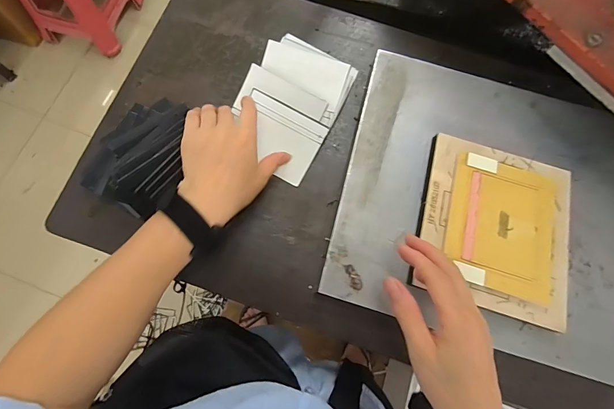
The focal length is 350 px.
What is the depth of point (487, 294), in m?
0.380
